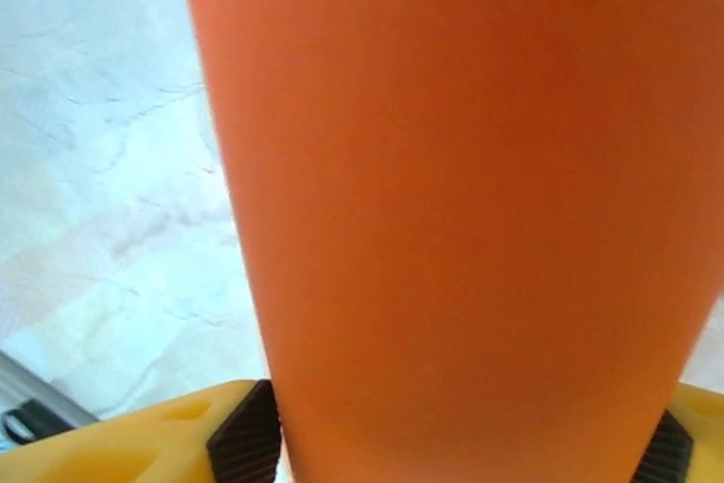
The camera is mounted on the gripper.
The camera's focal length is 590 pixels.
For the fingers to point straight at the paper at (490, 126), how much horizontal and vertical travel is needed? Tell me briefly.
0.3 cm right and 5.6 cm up in the gripper frame.
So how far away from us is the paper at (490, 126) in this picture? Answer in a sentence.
I'd estimate 4.7 cm.
